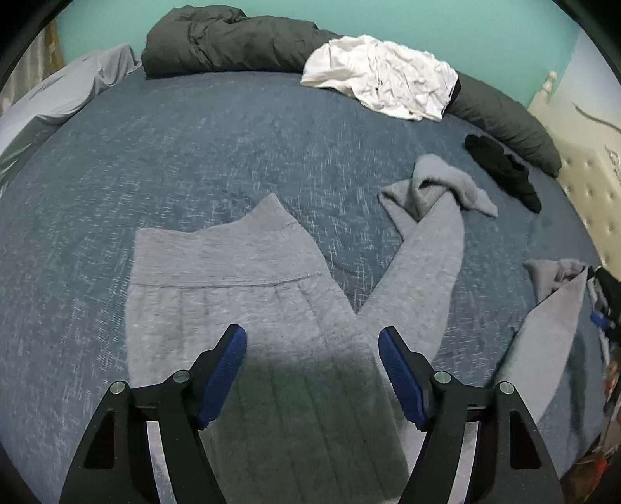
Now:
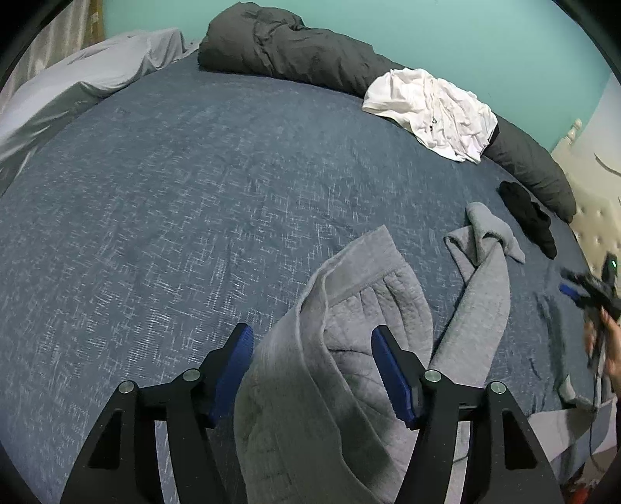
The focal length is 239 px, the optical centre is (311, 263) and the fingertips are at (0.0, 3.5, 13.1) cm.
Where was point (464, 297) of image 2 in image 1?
[395, 257]
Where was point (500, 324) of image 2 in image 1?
[444, 284]
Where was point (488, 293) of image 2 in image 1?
[426, 249]
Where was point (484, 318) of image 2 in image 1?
[418, 279]
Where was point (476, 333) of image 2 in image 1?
[405, 298]
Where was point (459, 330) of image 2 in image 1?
[377, 297]
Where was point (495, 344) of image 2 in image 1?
[439, 313]
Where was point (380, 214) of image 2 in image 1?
[292, 179]
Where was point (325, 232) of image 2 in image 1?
[220, 207]
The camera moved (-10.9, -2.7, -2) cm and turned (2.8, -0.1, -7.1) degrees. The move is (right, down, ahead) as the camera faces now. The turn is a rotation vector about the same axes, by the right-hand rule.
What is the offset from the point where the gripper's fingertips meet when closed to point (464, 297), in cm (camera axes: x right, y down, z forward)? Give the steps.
Match in image 1: (395, 257)
Lens distortion: too large to triangulate
Estimated depth ~ 25.8 cm
Right of the camera ~ 19.5 cm
Down from the camera ~ 4.3 cm
From the fingertips = (right, down, depth) - fingertips = (19.5, 4.3, 25.8) - (0.0, 3.5, 13.1) = (19.5, 0.8, 12.7) cm
Between the fingers? no
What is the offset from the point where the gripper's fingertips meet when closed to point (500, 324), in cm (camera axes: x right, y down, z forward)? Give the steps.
Match in image 1: (444, 284)
Lens distortion: too large to triangulate
Estimated depth ~ 21.5 cm
Right of the camera ~ 22.8 cm
Down from the camera ~ 7.3 cm
From the fingertips = (right, down, depth) - fingertips = (22.8, 7.3, 21.5) - (0.0, 3.5, 13.1) = (22.8, 3.8, 8.4) cm
Between the fingers? no
